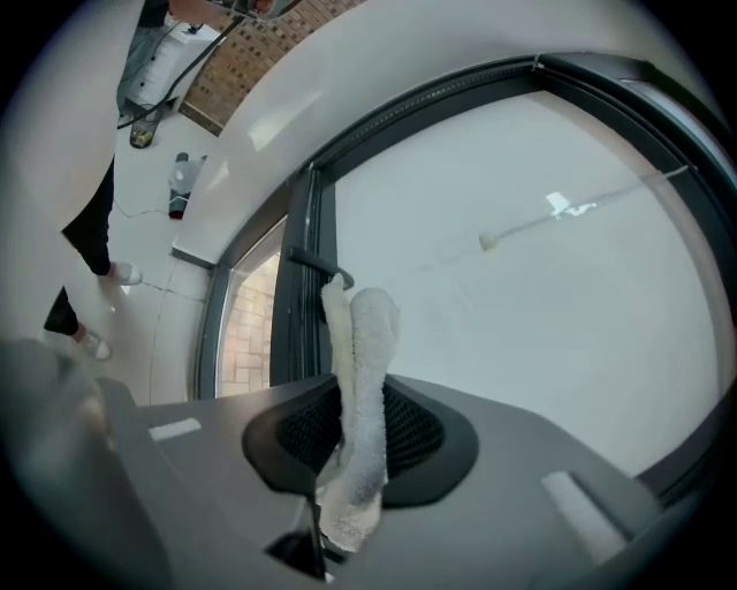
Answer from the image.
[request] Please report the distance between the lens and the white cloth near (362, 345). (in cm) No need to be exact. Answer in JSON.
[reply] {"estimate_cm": 10}
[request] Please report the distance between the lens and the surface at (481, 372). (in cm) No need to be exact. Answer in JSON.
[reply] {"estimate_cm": 16}
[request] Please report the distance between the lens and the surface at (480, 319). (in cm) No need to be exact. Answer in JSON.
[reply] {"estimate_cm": 18}
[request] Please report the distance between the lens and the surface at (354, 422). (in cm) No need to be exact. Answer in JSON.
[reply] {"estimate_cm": 9}
